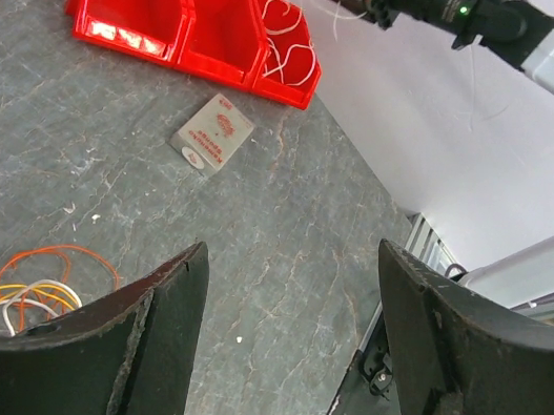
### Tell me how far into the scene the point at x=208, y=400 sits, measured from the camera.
42.2 centimeters.

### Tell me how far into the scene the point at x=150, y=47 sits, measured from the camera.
50.5 centimeters.

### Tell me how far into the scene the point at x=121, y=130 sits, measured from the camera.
47.8 centimeters.

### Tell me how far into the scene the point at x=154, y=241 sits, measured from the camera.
45.1 centimeters.

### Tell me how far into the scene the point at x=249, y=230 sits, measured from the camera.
54.4 centimeters.

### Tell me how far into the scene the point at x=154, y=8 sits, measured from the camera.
56.6 centimeters.

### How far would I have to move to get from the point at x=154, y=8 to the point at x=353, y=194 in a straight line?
42.9 centimeters.

